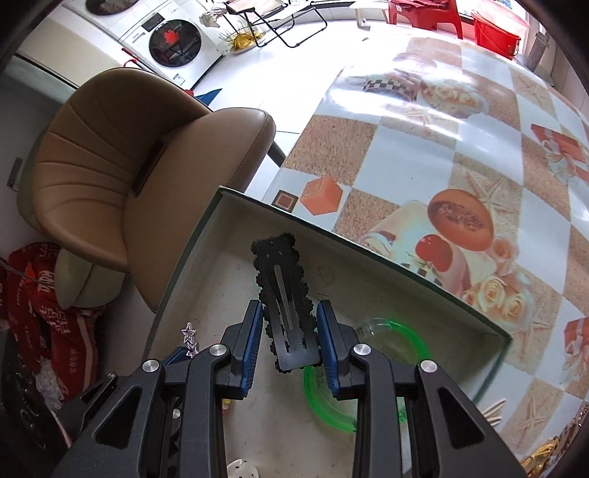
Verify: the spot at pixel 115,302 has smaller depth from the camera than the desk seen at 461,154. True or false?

false

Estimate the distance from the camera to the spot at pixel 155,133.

roughly 50.9cm

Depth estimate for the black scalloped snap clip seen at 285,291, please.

roughly 12.6cm

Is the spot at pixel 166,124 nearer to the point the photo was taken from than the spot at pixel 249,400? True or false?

false

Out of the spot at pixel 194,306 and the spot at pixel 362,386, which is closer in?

the spot at pixel 362,386

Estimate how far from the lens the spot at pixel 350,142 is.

roughly 16.0cm

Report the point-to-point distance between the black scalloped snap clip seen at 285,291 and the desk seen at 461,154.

roughly 16.2cm

